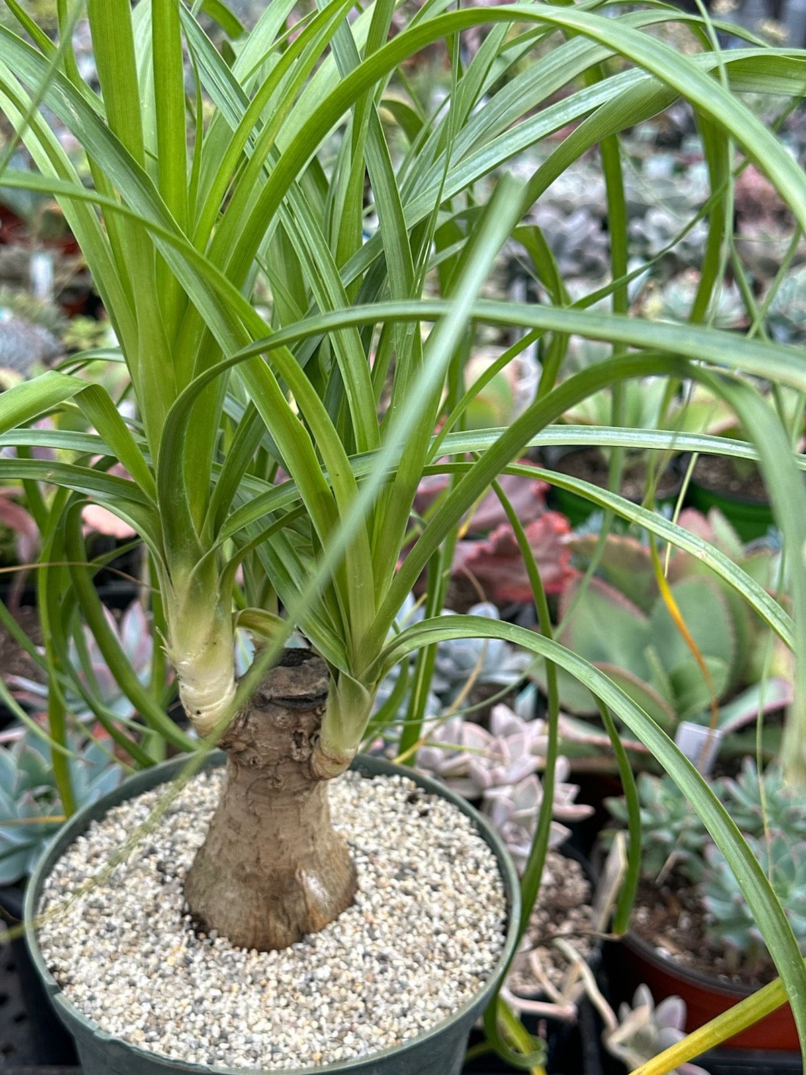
- Could you check which is nearer to the camera, the point at (x=573, y=115) or the red plastic pot near (x=706, y=998)?
- That's the point at (x=573, y=115).
- What is the depth value of the succulent offset cluster near (x=503, y=774)?
- It's about 598 millimeters away.
- What distance is the succulent plant near (x=659, y=637) from the camera at?
- Somewhere near 680 millimeters.
- Estimate the distance from the camera to the point at (x=225, y=828).
- Somewhere near 470 millimeters.
